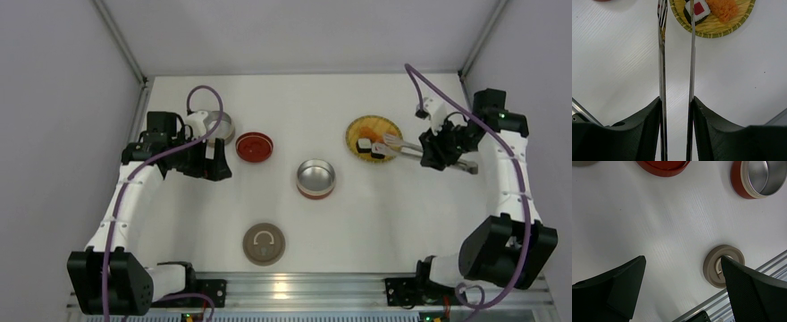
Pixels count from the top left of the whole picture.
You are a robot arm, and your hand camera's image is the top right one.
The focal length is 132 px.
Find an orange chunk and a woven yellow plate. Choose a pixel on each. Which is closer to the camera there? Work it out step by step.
Orange chunk: pixel (724, 6), depth ≈ 24.8 cm
Woven yellow plate: pixel (716, 31), depth ≈ 28.2 cm
Comparison: 24.8 < 28.2
Closer: orange chunk
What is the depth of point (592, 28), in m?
0.30
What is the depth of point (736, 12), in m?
0.25
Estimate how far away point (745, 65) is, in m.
0.31
